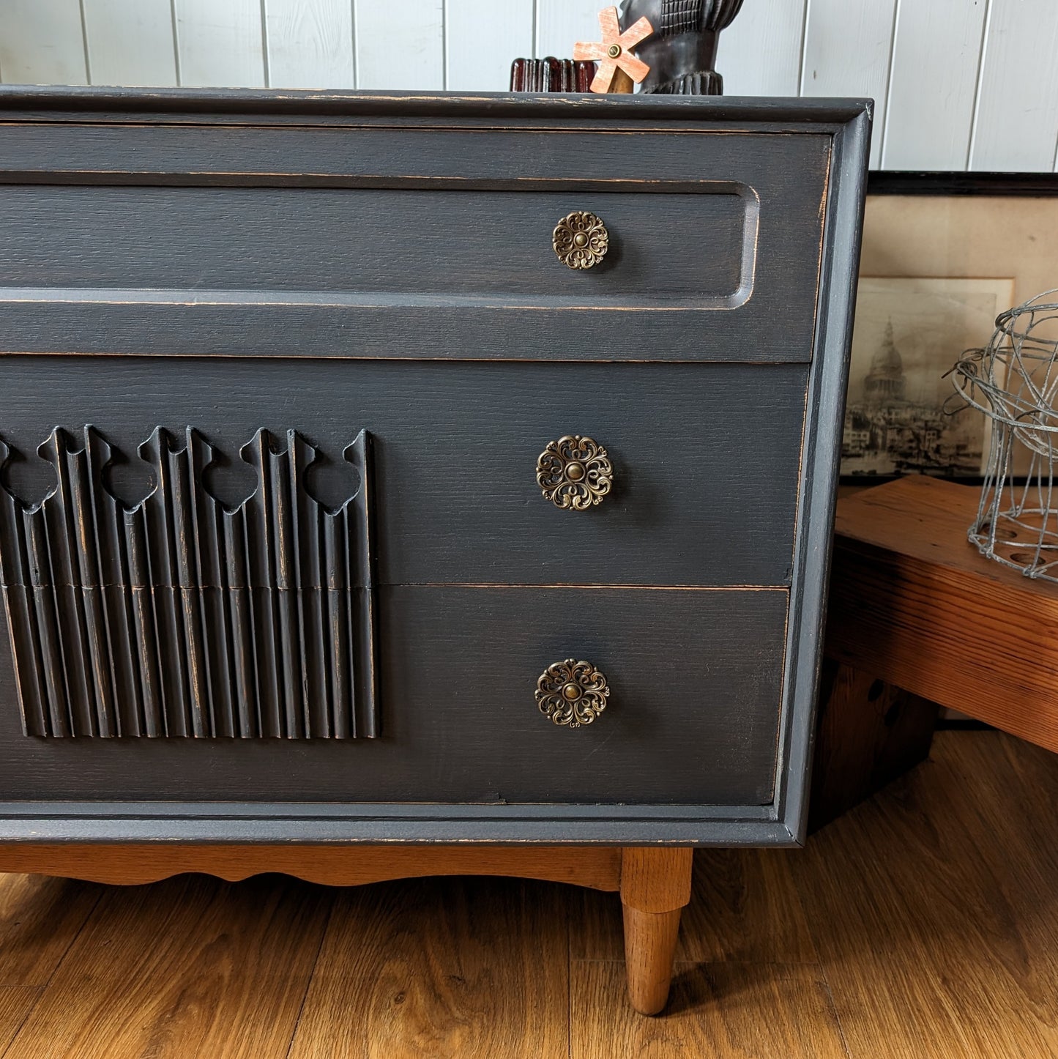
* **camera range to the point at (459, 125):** 106.0 cm.
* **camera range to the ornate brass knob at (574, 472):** 112.1 cm.
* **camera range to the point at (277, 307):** 109.0 cm.
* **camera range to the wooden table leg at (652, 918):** 124.8 cm.
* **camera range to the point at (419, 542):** 114.3 cm.
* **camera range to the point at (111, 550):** 113.7 cm.
